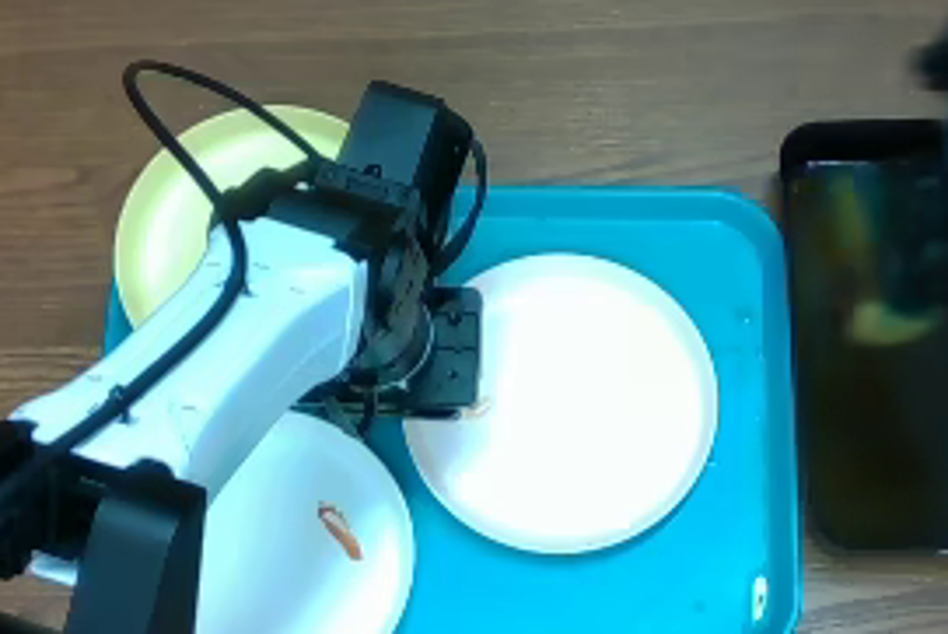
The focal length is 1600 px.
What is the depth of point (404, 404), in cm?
83.0
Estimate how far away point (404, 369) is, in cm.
79.8
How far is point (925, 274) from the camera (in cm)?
72.2
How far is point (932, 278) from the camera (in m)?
0.72
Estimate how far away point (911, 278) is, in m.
0.72
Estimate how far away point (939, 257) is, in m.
0.73
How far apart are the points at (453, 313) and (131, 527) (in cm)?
38.4
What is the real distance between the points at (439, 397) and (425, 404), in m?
0.008
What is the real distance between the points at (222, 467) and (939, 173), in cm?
36.7
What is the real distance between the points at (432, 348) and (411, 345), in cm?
5.0
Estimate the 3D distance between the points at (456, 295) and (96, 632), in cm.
39.6
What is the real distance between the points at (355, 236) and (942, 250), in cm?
27.2
